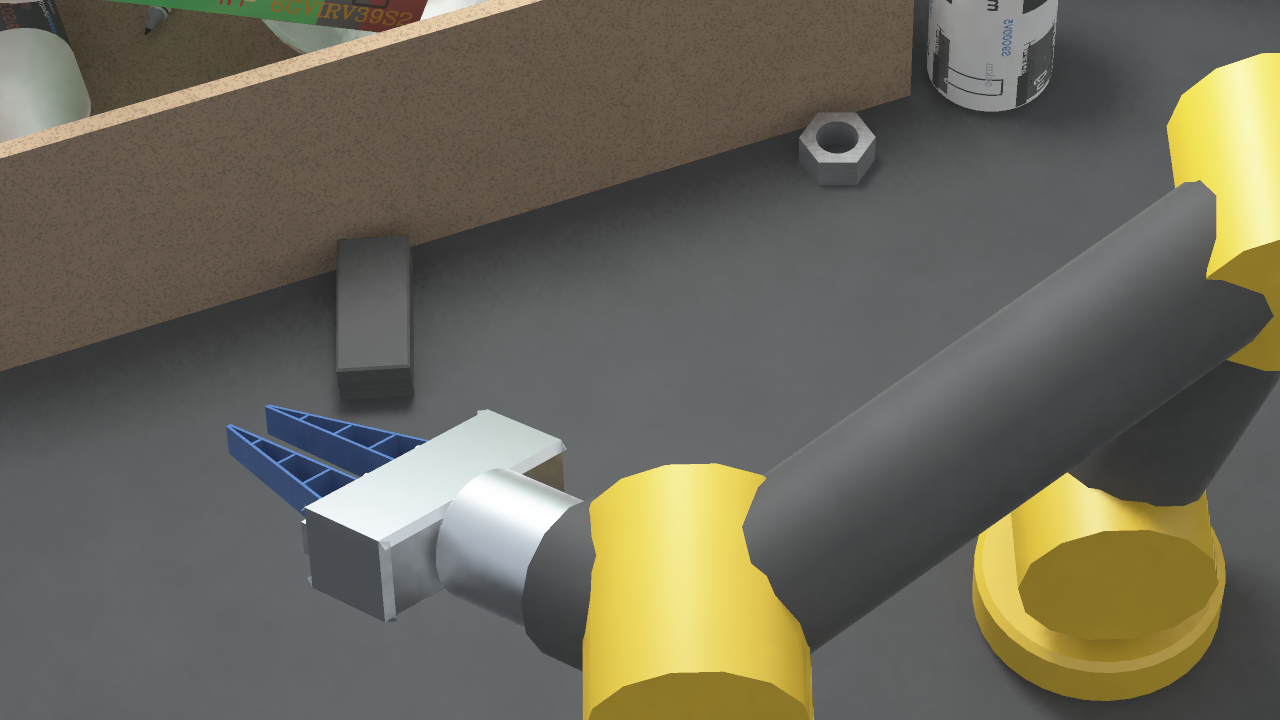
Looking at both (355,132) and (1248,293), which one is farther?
(355,132)

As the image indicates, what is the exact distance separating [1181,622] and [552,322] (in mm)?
406

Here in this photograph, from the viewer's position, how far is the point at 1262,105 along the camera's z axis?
1559 millimetres

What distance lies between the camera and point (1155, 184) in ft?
6.59

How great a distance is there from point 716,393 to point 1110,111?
31.0cm

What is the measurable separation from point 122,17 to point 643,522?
0.74 metres

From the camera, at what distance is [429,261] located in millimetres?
1992

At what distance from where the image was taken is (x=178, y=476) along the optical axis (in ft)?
6.25

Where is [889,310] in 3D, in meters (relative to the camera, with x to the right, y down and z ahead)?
(0.141, -0.028, 1.958)

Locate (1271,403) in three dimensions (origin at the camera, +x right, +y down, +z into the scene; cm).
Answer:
(34.8, 2.4, 190.9)

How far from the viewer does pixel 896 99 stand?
2055 mm

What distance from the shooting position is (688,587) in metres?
1.48

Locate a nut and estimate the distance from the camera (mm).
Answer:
(840, 134), 2028 mm

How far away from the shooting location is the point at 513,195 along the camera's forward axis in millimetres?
1997

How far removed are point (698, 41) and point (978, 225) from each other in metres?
0.20

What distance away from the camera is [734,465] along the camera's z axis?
6.222ft

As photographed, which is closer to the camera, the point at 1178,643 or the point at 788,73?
the point at 1178,643

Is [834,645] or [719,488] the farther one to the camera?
[834,645]
